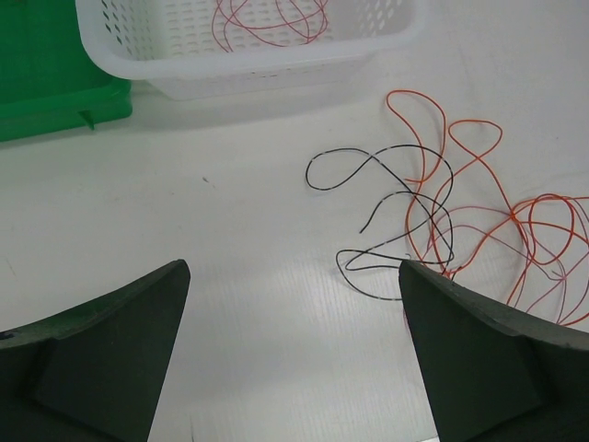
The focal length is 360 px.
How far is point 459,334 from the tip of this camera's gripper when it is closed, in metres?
0.071

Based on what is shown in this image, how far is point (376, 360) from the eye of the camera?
0.330 metres

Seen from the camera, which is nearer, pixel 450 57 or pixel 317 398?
pixel 317 398

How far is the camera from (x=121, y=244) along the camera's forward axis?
0.328m

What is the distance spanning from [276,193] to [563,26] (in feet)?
1.327

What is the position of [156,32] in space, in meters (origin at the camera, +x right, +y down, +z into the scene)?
(-0.141, -0.195, 0.359)

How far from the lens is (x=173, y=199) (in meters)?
0.340

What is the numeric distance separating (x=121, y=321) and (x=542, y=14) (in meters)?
0.553

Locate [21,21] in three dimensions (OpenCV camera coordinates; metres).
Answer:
(-0.274, -0.204, 0.357)

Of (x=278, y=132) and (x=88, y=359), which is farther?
(x=278, y=132)

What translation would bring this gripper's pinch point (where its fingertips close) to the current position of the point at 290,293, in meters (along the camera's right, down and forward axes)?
(-0.004, 0.044, 0.184)

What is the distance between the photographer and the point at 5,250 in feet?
1.042

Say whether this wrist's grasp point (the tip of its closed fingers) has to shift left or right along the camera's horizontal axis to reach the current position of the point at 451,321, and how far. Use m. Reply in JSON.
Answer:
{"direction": "right", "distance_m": 0.045}

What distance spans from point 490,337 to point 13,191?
396mm

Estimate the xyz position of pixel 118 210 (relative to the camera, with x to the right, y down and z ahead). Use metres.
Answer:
(-0.166, -0.015, 0.333)

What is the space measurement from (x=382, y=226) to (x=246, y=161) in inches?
5.84

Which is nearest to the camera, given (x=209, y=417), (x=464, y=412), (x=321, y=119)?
(x=464, y=412)

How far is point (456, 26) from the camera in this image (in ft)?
1.355

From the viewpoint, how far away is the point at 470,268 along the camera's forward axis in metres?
0.356

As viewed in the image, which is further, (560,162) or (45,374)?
(560,162)

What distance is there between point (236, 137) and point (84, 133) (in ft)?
0.479

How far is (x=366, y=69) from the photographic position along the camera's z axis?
0.389 metres

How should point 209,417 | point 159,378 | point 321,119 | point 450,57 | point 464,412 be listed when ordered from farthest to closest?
point 450,57
point 321,119
point 209,417
point 159,378
point 464,412

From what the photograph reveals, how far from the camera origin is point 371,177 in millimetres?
364

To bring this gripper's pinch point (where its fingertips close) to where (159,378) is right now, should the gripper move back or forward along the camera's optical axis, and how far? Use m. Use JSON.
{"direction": "back", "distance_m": 0.030}

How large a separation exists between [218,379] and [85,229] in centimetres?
18.2

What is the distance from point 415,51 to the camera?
0.400 m
